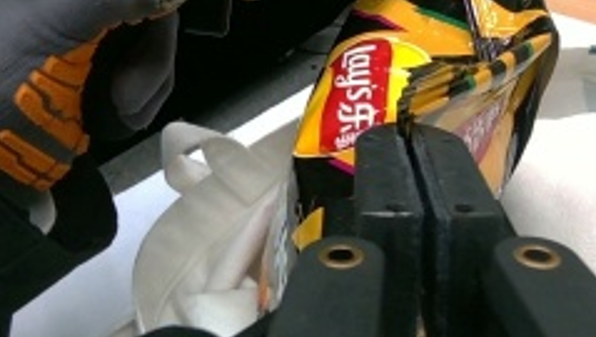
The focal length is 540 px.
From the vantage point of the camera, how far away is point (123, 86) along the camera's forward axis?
218 millimetres

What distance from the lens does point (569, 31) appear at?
44.0cm

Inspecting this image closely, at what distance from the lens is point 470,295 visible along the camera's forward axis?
0.077m

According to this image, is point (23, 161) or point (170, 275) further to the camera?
point (170, 275)

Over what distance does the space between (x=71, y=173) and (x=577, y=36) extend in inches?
15.63

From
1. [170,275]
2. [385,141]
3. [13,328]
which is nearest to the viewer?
[385,141]

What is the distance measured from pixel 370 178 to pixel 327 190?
2.78 inches

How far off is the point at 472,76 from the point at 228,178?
0.183 metres

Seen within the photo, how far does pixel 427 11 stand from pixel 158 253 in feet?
0.639

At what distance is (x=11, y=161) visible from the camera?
0.719 ft

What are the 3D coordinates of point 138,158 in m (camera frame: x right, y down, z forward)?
(-0.396, -0.027, 1.419)

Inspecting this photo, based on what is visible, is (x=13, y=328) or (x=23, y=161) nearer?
(x=23, y=161)

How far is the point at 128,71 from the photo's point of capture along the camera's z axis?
0.218m

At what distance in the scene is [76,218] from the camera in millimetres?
259

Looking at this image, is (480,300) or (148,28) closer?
(480,300)

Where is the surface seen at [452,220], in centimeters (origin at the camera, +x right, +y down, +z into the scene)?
(2.2, 0.7, 7.5)

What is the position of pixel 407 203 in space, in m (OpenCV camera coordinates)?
(0.017, 0.005, 0.080)

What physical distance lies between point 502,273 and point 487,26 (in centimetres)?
12.5

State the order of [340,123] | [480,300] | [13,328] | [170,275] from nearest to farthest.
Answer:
[480,300] → [340,123] → [170,275] → [13,328]

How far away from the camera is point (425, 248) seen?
3.21 inches

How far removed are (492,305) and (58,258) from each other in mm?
209

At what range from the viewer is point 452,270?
0.076m

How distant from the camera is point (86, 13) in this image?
18.8cm
